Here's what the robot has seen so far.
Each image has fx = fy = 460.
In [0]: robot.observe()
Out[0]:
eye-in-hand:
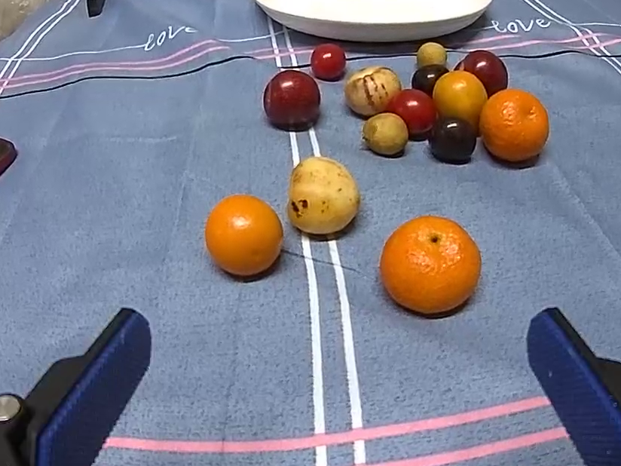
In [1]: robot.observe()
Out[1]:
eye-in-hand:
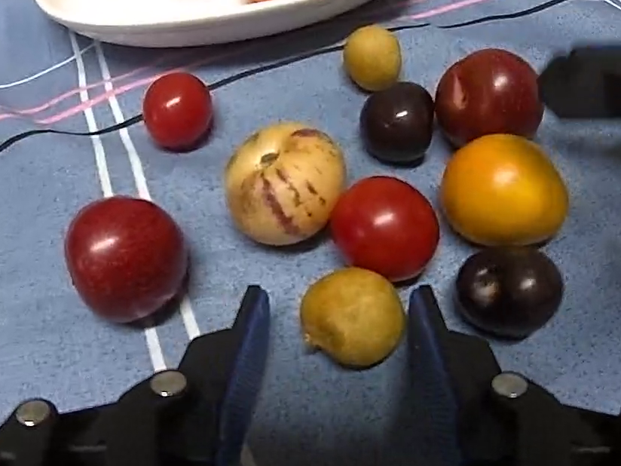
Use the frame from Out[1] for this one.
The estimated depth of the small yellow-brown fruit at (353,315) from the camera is 0.114 m.
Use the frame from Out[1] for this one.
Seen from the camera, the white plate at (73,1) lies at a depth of 0.234 m.
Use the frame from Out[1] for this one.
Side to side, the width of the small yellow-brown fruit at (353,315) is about 0.029 m.
